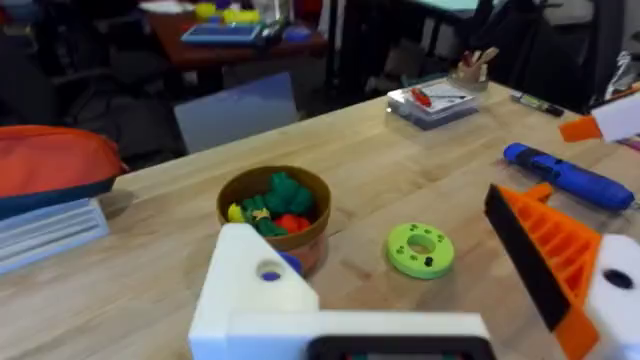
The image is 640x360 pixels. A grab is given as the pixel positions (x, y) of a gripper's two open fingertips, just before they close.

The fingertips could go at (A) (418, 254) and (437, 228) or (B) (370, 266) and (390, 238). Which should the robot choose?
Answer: A

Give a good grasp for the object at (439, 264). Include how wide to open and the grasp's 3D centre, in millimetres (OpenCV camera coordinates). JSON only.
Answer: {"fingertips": [[406, 283], [422, 252]], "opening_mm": 63, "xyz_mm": [129, 110, 479]}

